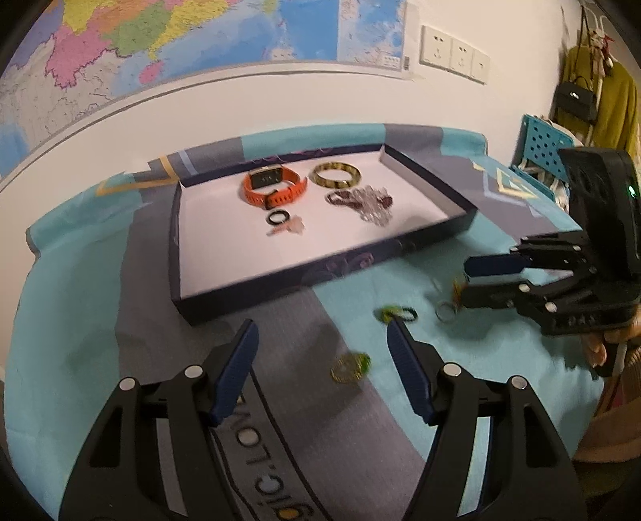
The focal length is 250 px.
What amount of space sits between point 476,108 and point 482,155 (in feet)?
0.461

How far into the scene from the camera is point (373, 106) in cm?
37.4

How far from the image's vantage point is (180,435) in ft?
0.144

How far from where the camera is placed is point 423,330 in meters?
0.163

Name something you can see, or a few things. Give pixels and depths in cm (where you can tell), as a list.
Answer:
- orange watch (274, 186)
- green-black ring (396, 312)
- gold-green ring (351, 367)
- purple beaded bracelet (362, 202)
- dark blue tray (321, 265): 17.1 cm
- map (200, 47)

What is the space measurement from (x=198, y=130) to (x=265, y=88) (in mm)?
113

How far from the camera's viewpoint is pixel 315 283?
7.25 inches

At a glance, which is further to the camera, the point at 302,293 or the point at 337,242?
the point at 337,242

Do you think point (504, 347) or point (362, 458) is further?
point (504, 347)

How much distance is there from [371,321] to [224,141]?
0.310m

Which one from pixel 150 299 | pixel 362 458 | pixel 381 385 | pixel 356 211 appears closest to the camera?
pixel 362 458

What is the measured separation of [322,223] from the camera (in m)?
0.241

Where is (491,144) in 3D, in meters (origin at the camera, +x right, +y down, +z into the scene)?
(0.524, -0.353, 0.570)

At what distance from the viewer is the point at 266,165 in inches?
11.35

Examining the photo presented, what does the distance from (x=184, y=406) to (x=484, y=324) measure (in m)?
0.204

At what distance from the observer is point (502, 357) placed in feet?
0.464

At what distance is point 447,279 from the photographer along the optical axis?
0.197 meters

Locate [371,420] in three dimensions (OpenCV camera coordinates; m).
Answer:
(0.029, 0.095, 0.119)
